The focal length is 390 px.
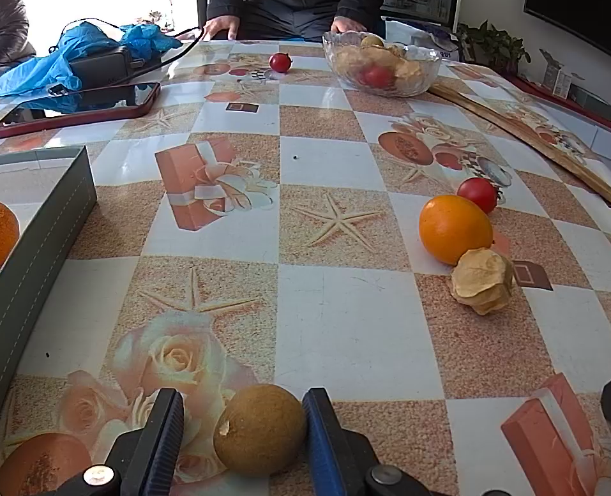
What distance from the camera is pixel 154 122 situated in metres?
0.28

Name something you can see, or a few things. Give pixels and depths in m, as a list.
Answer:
- blue bag (49, 71): 0.338 m
- papery husked fruit (482, 281): 0.150 m
- phone (78, 111): 0.291 m
- round brown fruit (260, 430): 0.098 m

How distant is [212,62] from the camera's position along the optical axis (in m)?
0.42

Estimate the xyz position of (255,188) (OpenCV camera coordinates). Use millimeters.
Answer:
(-27, -33, 217)

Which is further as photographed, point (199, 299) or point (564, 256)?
point (564, 256)

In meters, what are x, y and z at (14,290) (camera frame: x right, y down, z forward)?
(-0.107, 0.013, 0.116)

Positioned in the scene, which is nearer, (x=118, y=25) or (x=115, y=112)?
(x=115, y=112)

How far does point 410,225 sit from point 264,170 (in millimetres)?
91

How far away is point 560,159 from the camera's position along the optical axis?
0.31 meters

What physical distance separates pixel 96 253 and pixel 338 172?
0.15m

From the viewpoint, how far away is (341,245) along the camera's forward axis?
187mm

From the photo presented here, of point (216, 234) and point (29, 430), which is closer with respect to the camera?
point (29, 430)

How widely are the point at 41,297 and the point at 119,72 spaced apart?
12.29 inches

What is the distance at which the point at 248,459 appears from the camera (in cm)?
9.6

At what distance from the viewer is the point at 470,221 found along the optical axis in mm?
168

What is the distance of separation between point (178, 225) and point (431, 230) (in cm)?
12.0

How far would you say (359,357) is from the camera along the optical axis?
0.462ft

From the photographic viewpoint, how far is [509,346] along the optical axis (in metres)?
0.15
